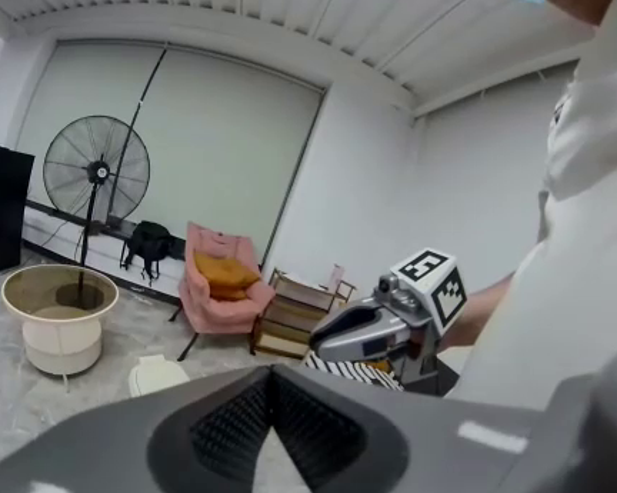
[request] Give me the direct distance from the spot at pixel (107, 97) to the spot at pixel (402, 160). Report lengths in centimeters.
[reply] 328.9 cm
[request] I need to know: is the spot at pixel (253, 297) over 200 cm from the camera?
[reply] No
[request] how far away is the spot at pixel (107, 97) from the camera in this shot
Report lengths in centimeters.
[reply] 145.1 cm
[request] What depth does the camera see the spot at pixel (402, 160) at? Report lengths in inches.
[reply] 90.3 in
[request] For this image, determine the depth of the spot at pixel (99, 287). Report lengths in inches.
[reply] 35.5 in
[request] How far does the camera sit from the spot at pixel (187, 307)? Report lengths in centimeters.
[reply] 134.8 cm
